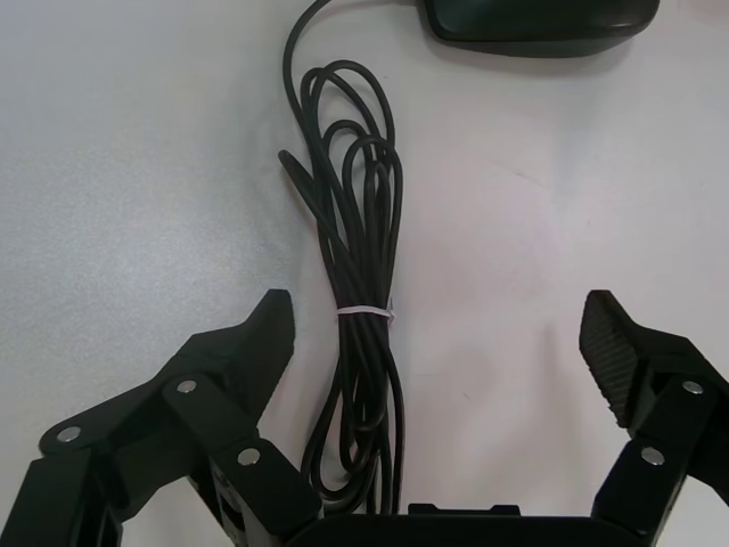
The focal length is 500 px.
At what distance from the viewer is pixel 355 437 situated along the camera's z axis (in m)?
0.18

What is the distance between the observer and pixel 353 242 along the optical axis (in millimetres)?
185

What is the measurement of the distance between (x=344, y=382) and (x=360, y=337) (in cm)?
1.7

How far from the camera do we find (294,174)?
18.8 centimetres

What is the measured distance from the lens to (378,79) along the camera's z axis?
0.21 metres

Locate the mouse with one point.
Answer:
(540, 21)

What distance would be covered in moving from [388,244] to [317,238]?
1.08 inches

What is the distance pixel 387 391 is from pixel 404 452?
0.085ft

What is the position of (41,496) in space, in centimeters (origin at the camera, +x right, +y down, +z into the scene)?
(-4.9, 3.4, 8.0)

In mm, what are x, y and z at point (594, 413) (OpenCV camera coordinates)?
(95, 57, 195)

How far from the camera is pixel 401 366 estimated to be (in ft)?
0.62

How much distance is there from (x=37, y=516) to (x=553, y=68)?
23.3 centimetres

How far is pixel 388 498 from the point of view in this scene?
0.579ft

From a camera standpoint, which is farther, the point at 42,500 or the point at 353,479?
the point at 353,479

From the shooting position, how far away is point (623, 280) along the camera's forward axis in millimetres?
204

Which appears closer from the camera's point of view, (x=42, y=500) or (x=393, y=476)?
(x=42, y=500)

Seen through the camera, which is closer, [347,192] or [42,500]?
[42,500]

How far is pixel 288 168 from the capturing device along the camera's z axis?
0.617 ft
